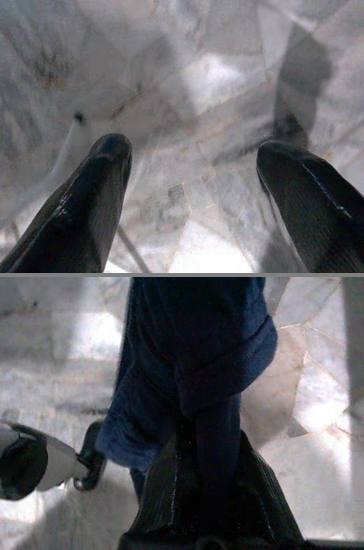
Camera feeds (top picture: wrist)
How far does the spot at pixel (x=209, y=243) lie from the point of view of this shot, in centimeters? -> about 66.9 cm
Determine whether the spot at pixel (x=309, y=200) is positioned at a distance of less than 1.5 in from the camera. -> no
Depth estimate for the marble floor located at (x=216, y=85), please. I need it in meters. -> about 0.669 m
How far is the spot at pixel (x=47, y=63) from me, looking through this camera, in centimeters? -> about 83.6 cm
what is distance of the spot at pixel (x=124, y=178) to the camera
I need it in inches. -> about 3.7 in
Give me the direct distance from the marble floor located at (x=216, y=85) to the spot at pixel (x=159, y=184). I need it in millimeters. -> about 343 mm
